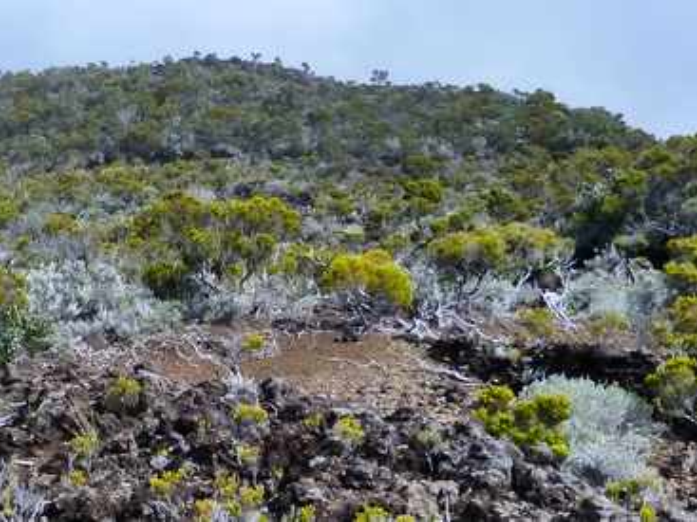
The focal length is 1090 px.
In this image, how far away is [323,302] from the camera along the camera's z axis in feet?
26.3

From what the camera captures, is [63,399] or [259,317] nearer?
[63,399]

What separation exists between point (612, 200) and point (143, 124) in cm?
2051

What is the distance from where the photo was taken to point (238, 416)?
16.5 feet

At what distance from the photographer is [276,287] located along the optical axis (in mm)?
8234

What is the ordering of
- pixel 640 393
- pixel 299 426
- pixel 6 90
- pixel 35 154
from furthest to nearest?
pixel 6 90 → pixel 35 154 → pixel 640 393 → pixel 299 426

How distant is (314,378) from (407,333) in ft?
3.74

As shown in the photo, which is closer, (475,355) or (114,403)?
(114,403)

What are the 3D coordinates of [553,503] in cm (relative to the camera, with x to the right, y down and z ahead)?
(78, 95, 451)

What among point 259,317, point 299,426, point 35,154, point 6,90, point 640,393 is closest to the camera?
point 299,426

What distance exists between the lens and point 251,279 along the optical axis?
27.5ft

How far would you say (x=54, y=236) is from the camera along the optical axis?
43.0ft

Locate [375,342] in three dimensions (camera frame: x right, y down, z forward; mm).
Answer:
(154, 521, 7144)

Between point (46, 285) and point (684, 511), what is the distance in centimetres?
510

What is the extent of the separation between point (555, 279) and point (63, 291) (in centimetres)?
402

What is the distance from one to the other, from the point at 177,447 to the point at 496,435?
4.66ft

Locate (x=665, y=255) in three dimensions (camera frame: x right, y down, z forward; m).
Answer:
(2.89, -0.05, 10.98)

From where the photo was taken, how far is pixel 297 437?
4984mm

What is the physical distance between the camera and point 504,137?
2905cm

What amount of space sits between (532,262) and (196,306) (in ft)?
9.24

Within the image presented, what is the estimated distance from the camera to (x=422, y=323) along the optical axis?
748 cm

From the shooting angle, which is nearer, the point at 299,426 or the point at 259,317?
the point at 299,426

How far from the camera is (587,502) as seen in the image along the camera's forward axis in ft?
14.6
